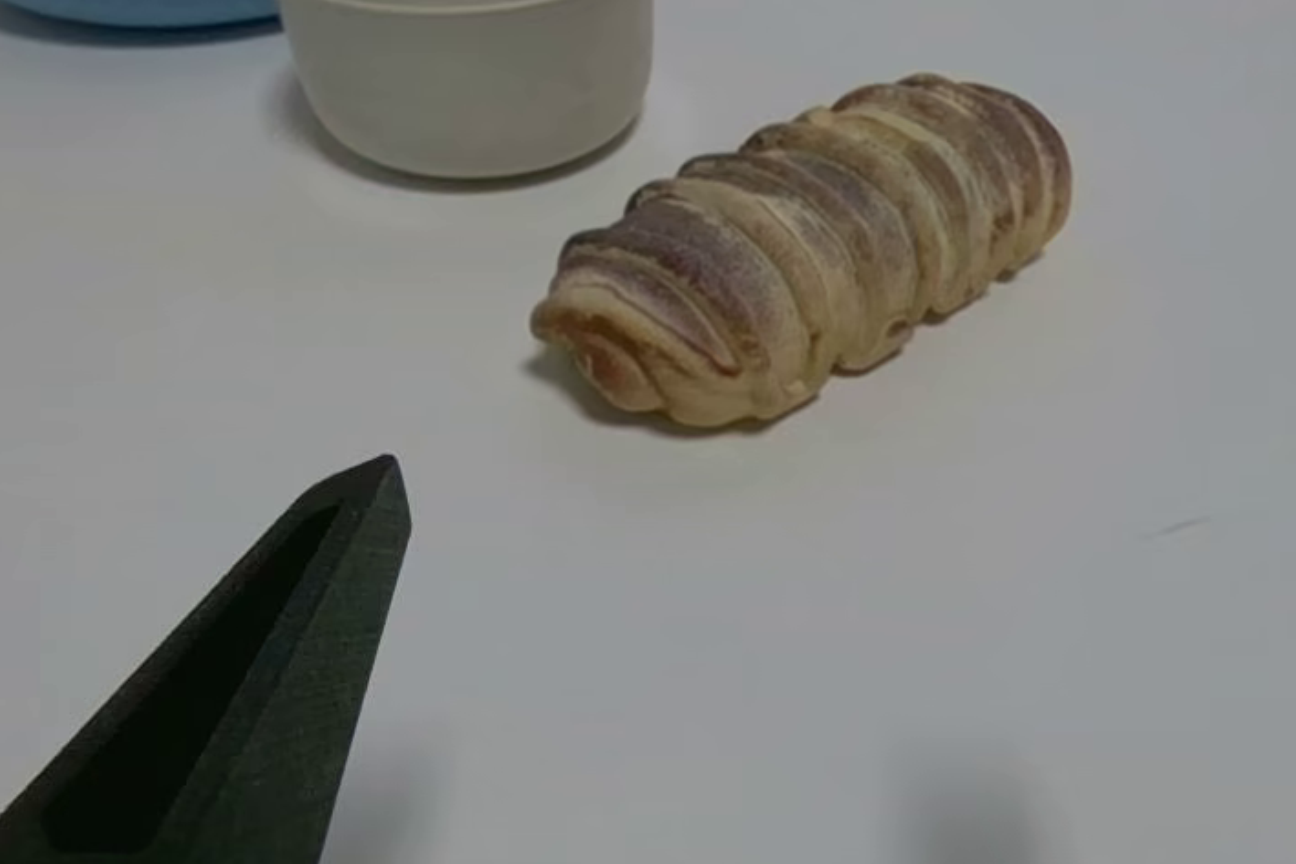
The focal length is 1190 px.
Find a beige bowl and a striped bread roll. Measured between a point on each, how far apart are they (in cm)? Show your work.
Beige bowl: pixel (461, 59), depth: about 31.5 cm
Striped bread roll: pixel (779, 260), depth: about 26.0 cm
Offset in the image plane: about 10.7 cm
Depth offset = 31.5 - 26.0 = 5.5 cm
Straight-line distance = sqrt(offset in the image plane^2 + depth offset^2) = sqrt(10.7^2 + 5.5^2) = 12.0 cm
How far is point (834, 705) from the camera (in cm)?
22.4
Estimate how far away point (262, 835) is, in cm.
8.5
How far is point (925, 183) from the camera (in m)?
0.284
